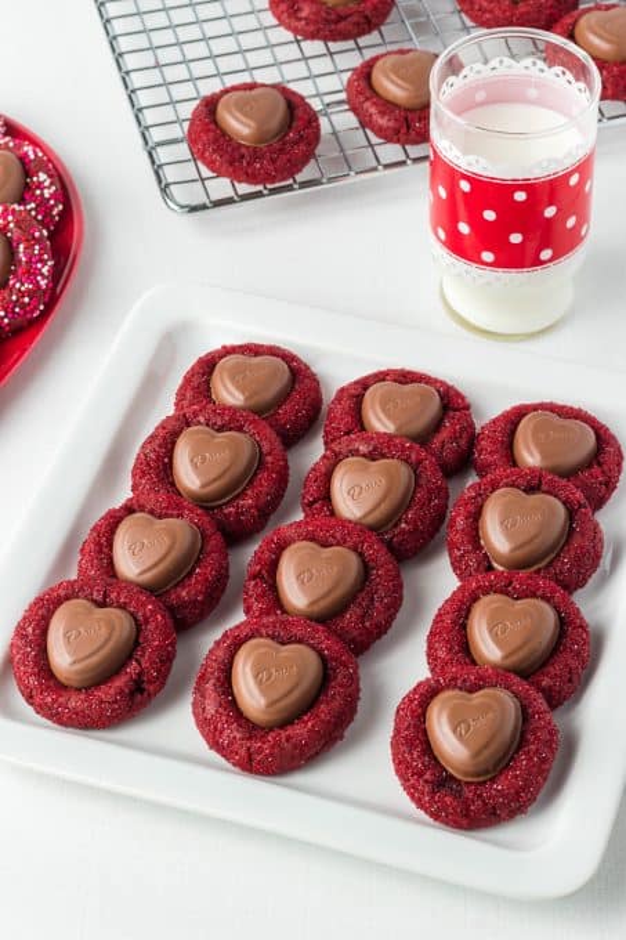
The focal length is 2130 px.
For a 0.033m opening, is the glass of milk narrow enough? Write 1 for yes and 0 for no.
0
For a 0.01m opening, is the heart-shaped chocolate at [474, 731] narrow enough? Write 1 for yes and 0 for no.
0
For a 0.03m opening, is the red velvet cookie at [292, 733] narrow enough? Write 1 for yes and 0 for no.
0
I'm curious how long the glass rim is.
0.066m
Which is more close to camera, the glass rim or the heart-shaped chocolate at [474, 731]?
the heart-shaped chocolate
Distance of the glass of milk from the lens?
0.789m
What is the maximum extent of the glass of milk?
0.117m
